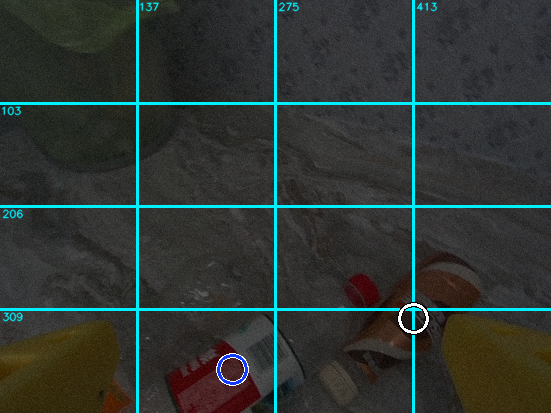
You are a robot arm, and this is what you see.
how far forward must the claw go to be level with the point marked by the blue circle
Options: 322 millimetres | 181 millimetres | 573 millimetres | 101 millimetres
101 millimetres
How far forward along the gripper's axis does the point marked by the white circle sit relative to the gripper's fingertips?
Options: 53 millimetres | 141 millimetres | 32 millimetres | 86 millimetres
141 millimetres
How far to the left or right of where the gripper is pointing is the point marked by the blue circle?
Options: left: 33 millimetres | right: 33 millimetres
left: 33 millimetres
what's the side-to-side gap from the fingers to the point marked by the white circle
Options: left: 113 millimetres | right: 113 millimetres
right: 113 millimetres
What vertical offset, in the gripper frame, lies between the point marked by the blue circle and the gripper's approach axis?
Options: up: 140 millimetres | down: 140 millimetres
down: 140 millimetres
